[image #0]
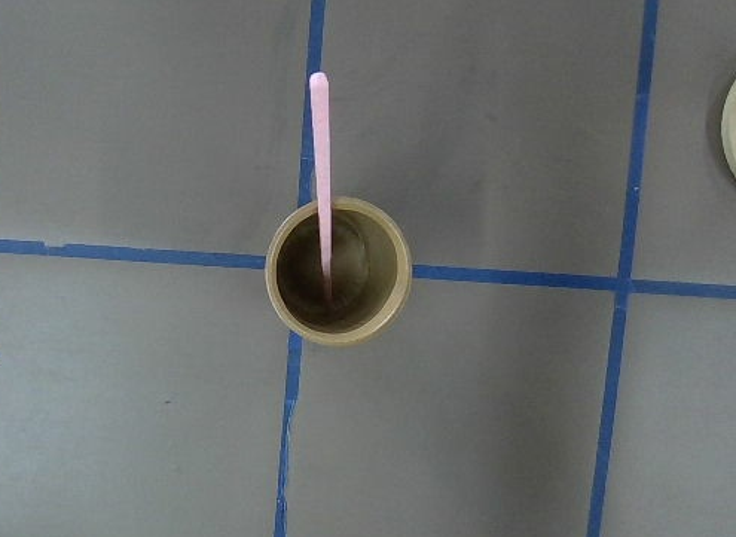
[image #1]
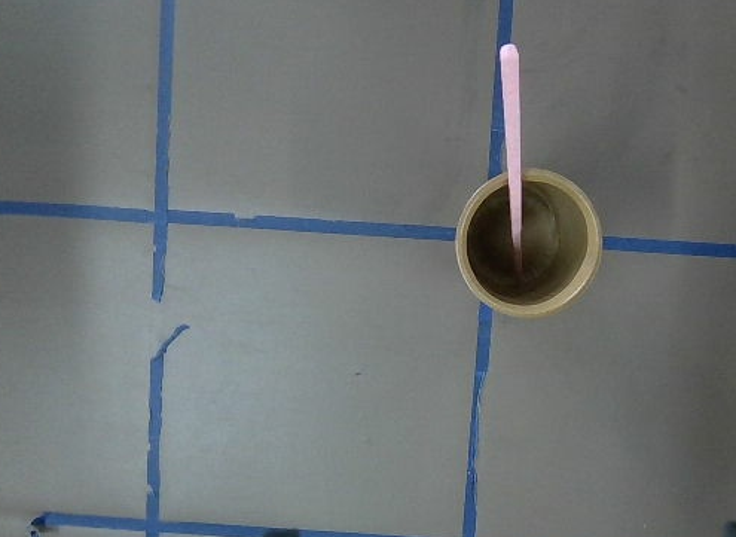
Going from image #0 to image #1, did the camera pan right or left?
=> Left
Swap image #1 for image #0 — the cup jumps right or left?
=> Left
